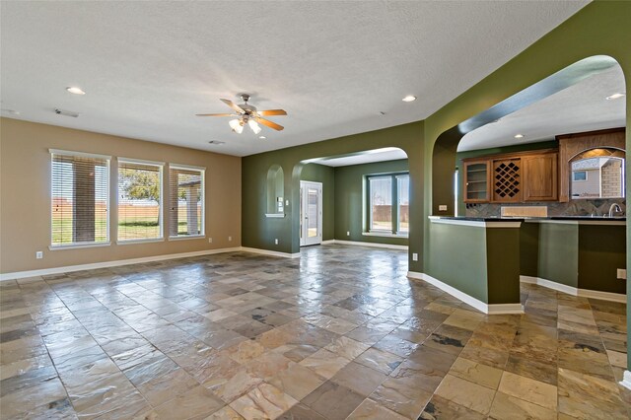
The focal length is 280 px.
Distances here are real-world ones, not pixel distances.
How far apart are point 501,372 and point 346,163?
7.85 meters

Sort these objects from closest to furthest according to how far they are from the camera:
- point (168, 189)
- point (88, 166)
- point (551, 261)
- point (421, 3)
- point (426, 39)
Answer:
1. point (421, 3)
2. point (426, 39)
3. point (551, 261)
4. point (88, 166)
5. point (168, 189)

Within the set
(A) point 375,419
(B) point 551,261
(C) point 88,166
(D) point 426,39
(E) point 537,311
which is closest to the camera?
(A) point 375,419

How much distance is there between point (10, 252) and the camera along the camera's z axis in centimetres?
480

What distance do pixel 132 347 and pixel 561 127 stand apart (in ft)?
24.5

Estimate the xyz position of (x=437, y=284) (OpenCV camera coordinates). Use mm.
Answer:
(1939, 1186, 4406)

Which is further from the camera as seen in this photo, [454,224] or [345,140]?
[345,140]

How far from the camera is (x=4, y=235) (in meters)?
4.74

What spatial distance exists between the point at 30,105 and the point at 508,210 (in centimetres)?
949

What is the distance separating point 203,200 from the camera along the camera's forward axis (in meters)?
7.48

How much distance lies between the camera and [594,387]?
192 cm

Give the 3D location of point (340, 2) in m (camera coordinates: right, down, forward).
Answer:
(0.19, -1.55, 2.06)

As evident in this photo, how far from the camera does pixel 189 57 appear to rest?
280 cm

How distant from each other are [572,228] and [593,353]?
2363 mm

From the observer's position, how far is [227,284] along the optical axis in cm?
455

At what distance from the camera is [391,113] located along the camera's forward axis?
176 inches

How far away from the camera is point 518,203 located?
6539 mm

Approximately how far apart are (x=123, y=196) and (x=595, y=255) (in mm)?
8490

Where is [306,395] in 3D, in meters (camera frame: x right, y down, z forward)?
(-0.06, 1.24, 1.84)

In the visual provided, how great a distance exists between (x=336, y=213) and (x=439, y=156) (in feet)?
19.3

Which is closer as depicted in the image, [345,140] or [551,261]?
[551,261]

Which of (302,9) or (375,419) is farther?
(302,9)

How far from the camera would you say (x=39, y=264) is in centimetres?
508
